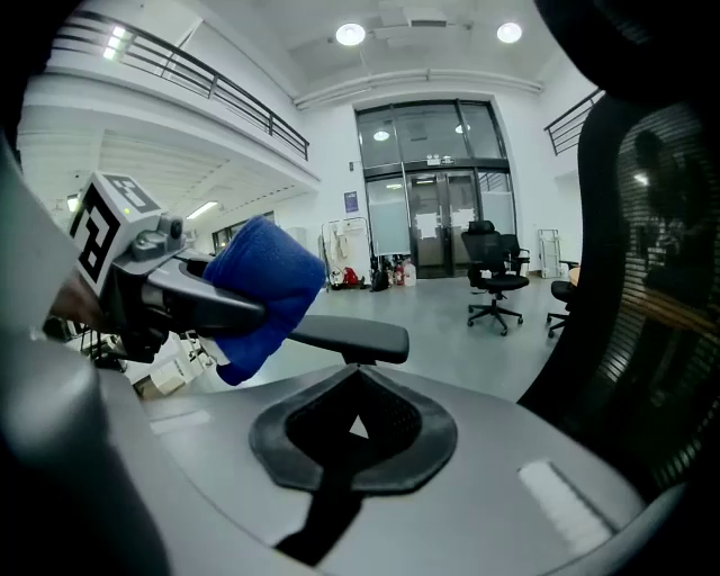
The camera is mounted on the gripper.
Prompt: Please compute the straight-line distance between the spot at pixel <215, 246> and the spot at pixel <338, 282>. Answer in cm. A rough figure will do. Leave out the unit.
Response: 498

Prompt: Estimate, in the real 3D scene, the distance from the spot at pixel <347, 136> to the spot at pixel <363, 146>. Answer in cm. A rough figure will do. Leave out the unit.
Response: 45

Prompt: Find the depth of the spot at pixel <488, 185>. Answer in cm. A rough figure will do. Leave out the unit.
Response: 294

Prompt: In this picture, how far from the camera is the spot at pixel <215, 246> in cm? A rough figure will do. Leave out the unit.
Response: 489

